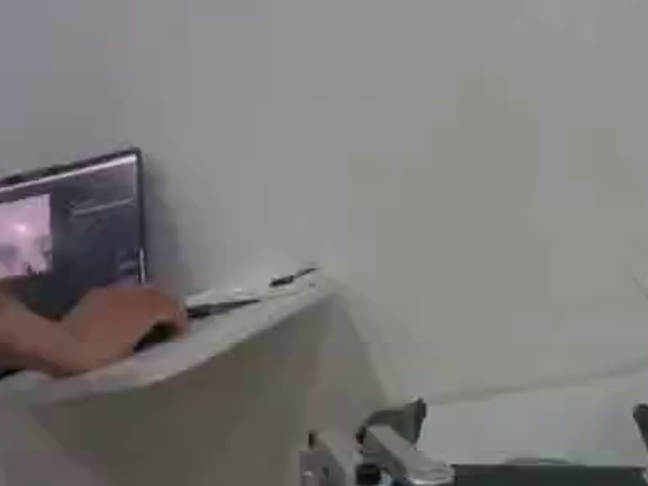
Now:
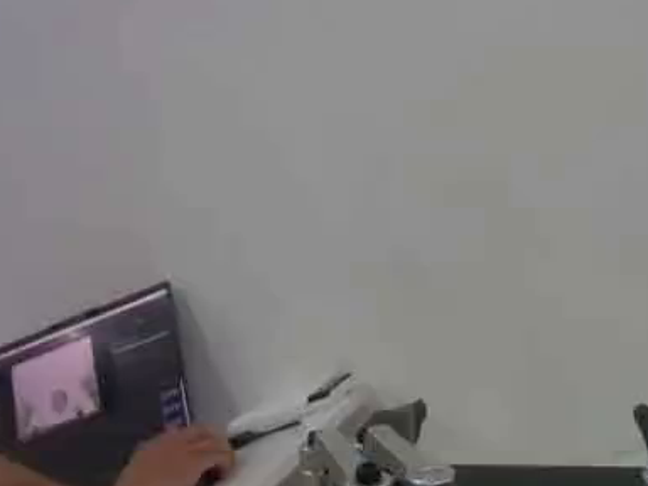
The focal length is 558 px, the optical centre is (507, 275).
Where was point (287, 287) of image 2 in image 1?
[262, 172]
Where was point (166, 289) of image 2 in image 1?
[136, 155]
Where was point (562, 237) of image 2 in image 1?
[546, 157]
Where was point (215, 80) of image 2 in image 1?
out of view
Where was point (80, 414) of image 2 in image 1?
[29, 270]
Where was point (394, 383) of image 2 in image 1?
[358, 283]
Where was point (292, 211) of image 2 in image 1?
[278, 94]
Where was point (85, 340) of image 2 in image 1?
[42, 197]
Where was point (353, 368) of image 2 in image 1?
[322, 264]
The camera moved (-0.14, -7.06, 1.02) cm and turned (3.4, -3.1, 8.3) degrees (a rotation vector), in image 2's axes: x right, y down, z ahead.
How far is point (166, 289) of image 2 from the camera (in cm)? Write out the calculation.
Same point in image 1: (136, 155)
Lens distortion: small
With the camera's turn undone = (136, 155) rotated by (-3.4, 3.1, -8.3) degrees = (170, 243)
Disparity in y = 243 - 289 = -46 px
Pixels from centre = 243 - 275 = -32 px
Depth = (focal length * move down - pixels from centre * move ahead) / disparity = (558 * (-7.06) - (-32) * 1.02) / (-46) = (-3939.48 - (-32.64)) / (-46) = -3906.84 / (-46) = 84.9 cm
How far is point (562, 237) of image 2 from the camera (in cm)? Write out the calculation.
Same point in image 1: (546, 157)
Lens distortion: small
With the camera's turn undone = (546, 157) rotated by (-3.4, 3.1, -8.3) degrees = (561, 184)
Disparity in y = 184 - 237 = -53 px
Pixels from centre = 184 - 275 = -91 px
Depth = (focal length * move down - pixels from centre * move ahead) / disparity = (558 * (-7.06) - (-91) * 1.02) / (-53) = (-3939.48 - (-92.82)) / (-53) = -3846.66 / (-53) = 72.6 cm
